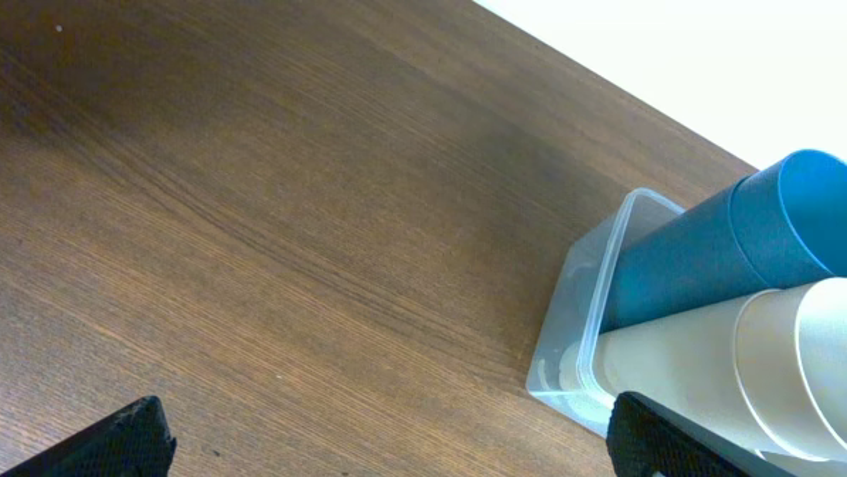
| tool tip to the blue cup located at (756, 240) along axis | 17 cm |
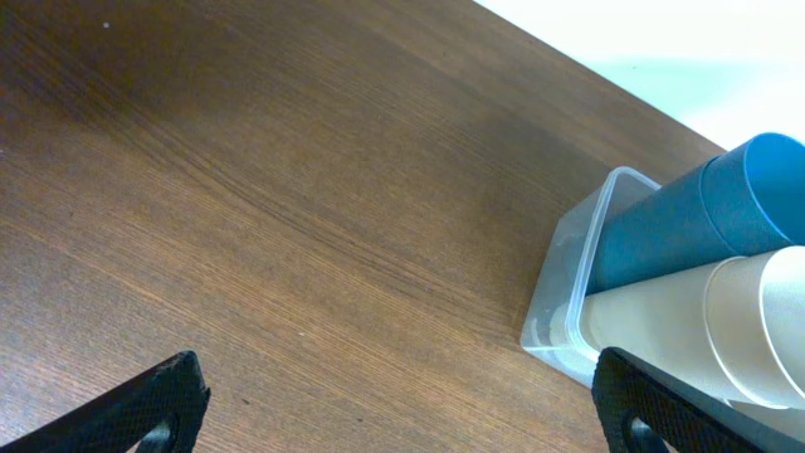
| tool tip to the blue cup located at (725, 213) along axis | 17 cm |
